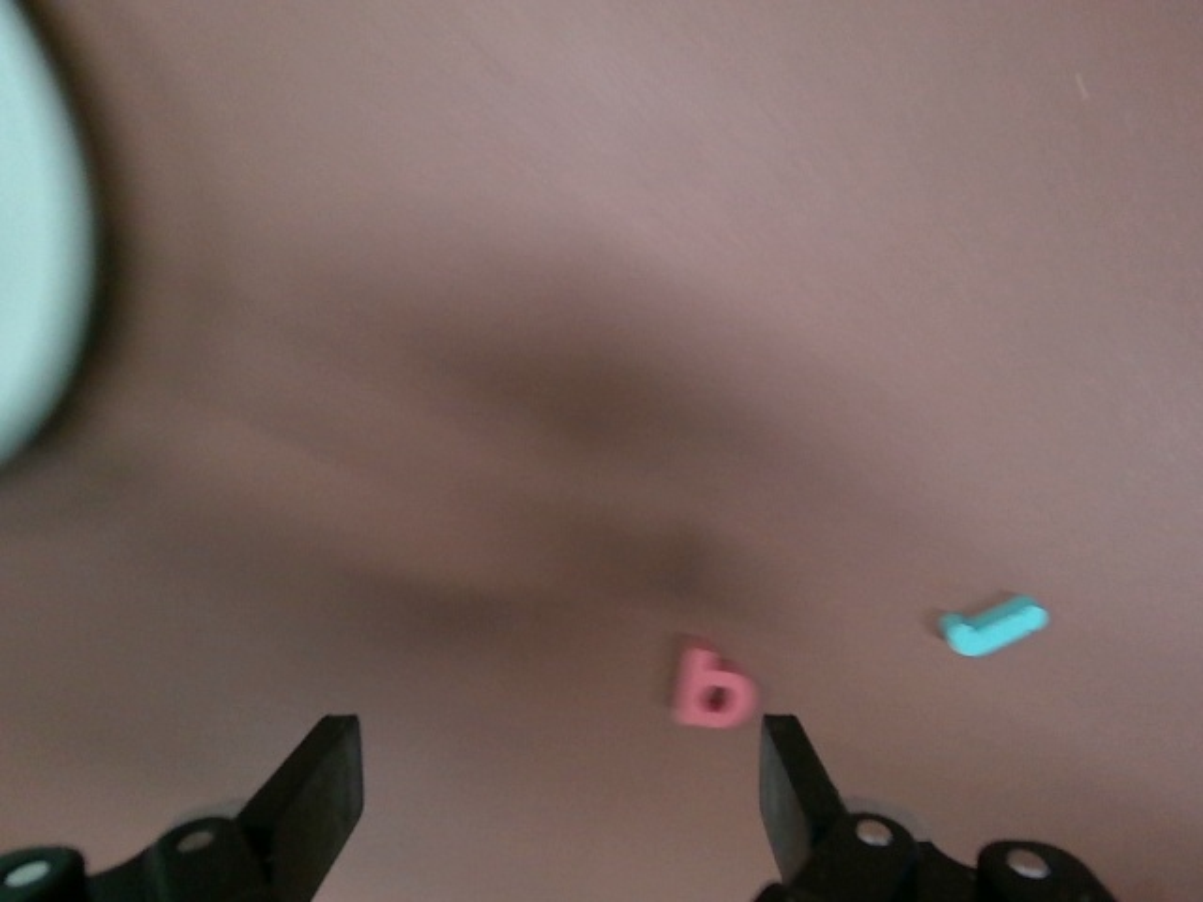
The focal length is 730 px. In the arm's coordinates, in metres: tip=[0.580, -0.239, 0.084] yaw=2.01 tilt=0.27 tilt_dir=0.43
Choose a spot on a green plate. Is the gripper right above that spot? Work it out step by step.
Green plate: pixel (40, 282)
Spot straight below the gripper: (577, 550)
Error right in the picture ≈ -0.148 m
Error up in the picture ≈ 0.094 m
Picture right, in the arm's axes = (cos(yaw), sin(yaw)) = (cos(2.01), sin(2.01)) = (-0.425, 0.905)
Picture up, in the arm's axes = (-sin(yaw), cos(yaw)) = (-0.905, -0.425)
Move = error right · picture right + error up · picture up = -0.148 · (-0.425, 0.905) + 0.094 · (-0.905, -0.425) = (-0.022, -0.174) m
Target = tip + move = (0.580, -0.239) + (-0.022, -0.174) = (0.558, -0.413) m
Distance to move = √((-0.022)² + (-0.174)²) = 0.175 m
Lined up (within 0.02 m)? 0.175 ≥ 0.02, so no
